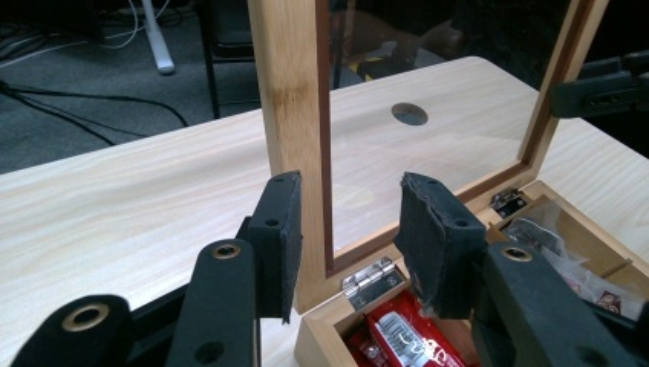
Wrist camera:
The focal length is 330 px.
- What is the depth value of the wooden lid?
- 5.9 inches
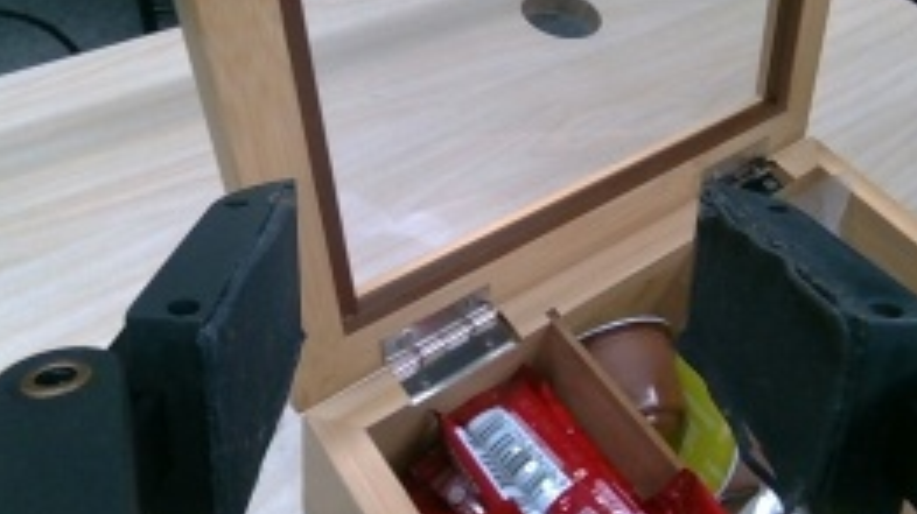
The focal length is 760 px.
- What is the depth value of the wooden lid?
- 7.8 inches
